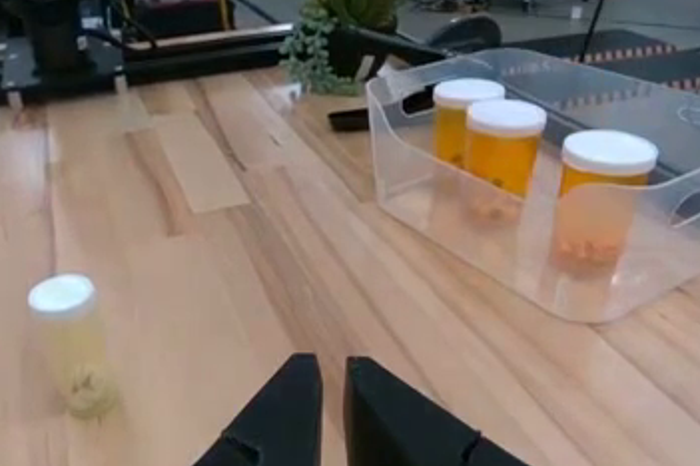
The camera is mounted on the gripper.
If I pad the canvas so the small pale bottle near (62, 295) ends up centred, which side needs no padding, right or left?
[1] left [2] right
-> [2]
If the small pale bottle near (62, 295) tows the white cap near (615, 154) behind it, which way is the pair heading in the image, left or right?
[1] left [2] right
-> [1]
